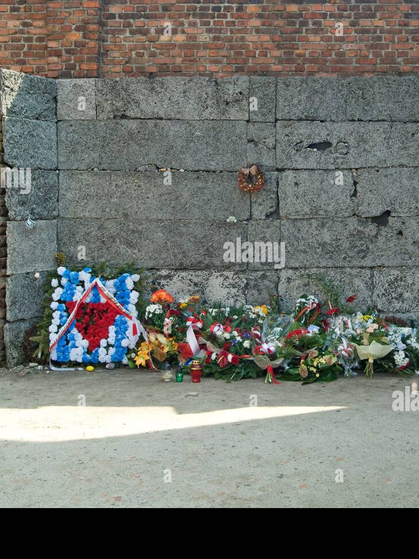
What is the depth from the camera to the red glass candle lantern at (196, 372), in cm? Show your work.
Edges: (196, 359), (196, 383)
Actual span parallel to the image plane: about 24.3 cm
Apparent span = 383 - 359 = 24 px
Focal length: about 710 px
Depth = focal length * actual span / apparent span = 710 * 24.3 / 24 = 718.9 cm
